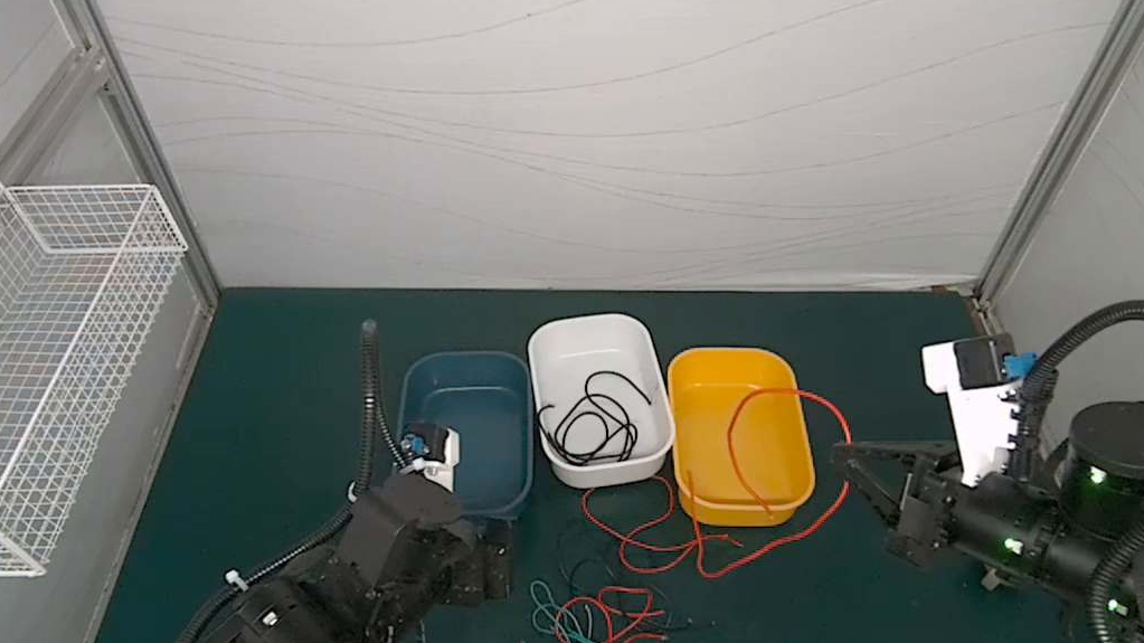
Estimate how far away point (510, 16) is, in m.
0.935
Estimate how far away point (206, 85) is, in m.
0.991
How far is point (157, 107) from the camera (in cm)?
101.6
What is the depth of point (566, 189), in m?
1.123
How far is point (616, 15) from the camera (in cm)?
93.2
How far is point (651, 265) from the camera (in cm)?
122.6
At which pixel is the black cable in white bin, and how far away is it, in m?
(601, 429), 1.068 m
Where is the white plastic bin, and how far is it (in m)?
(601, 385), 1.117 m
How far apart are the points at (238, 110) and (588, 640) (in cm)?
76.5
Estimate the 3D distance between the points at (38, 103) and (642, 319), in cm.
73.6
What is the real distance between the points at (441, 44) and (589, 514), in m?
0.582
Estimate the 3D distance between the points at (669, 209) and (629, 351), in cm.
22.3
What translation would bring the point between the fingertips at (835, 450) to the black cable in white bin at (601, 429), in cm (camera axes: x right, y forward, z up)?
-15.7, 46.1, -2.1
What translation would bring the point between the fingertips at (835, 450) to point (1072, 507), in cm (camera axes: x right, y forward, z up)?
7.5, -16.4, -1.4
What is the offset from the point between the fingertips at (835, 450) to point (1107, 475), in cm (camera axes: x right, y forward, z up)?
7.7, -18.9, 0.6
